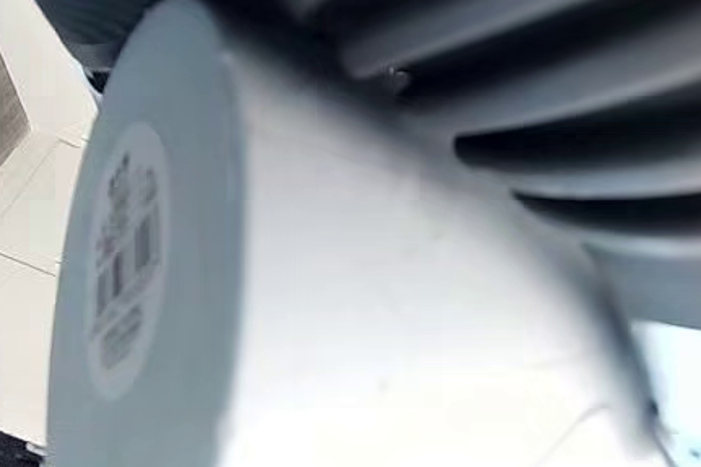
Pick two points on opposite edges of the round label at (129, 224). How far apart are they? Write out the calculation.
Physical size ≈ 4.1 cm
Endpoints: (118, 396), (137, 124)
Size in pixels = √((137 − 118)² + (396 − 124)²) = 273 px
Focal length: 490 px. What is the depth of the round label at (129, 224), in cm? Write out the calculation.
Distance from the camera = focal length × physical size ÷ size in pixels = 490 × 4.1 ÷ 273 = 7.4 cm
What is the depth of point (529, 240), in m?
0.073
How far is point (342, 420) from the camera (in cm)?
5.7
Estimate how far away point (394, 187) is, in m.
0.065
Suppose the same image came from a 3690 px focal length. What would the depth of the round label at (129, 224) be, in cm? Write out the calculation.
Distance from the camera = focal length × physical size ÷ size in pixels = 3690 × 4.1 ÷ 273 = 55.4 cm
